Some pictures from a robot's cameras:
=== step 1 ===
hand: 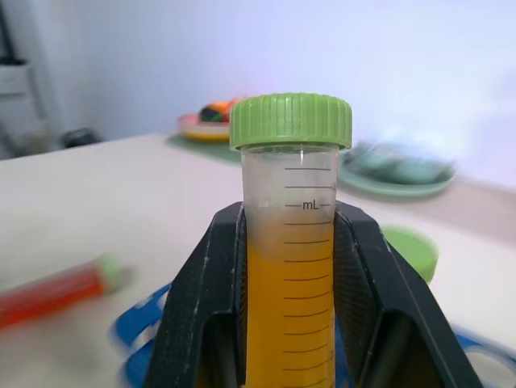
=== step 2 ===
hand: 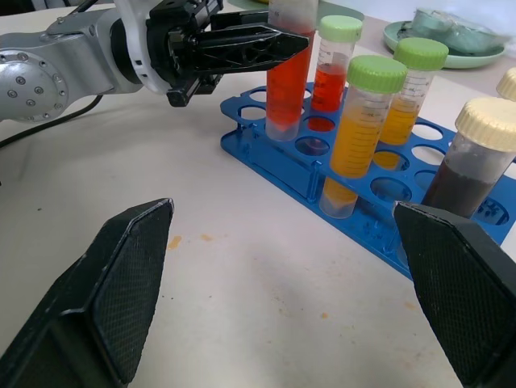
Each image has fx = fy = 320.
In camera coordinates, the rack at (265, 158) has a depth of 28.0 centimetres.
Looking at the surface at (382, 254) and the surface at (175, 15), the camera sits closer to the surface at (175, 15).
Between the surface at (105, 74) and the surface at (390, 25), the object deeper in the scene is the surface at (390, 25).
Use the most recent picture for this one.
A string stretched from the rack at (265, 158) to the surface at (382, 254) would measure 12.3 centimetres.
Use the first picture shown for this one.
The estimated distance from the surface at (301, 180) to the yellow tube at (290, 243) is 1.7 centimetres.
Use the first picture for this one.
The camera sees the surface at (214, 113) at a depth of 74.3 centimetres.
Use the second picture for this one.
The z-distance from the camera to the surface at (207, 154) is 31.9 centimetres.
